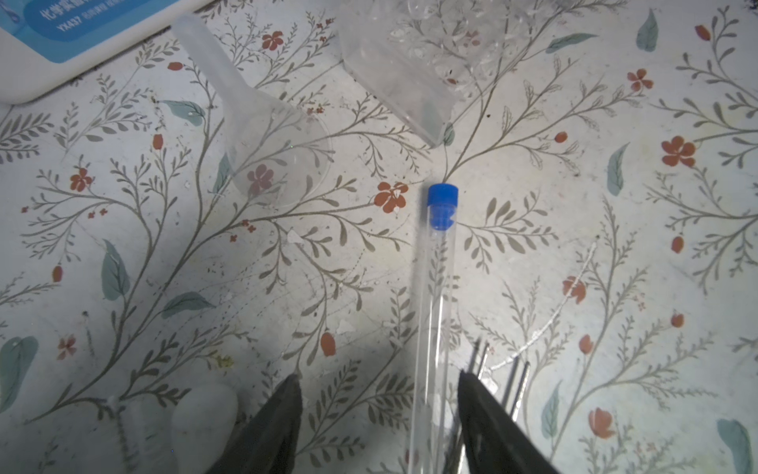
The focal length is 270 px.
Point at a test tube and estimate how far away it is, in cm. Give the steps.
Pixel: (427, 417)
Edge pixels: (418, 328), (449, 330)
Apparent size = sqrt((449 - 418)**2 + (330 - 328)**2) = 31 px
Actual size ~ 1.5 cm
Distance from the camera = focal length * actual size / apparent size = 270 * 1.5 / 31 = 13.1 cm
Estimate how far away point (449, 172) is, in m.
0.151
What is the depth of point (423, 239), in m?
0.143
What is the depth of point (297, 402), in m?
0.090
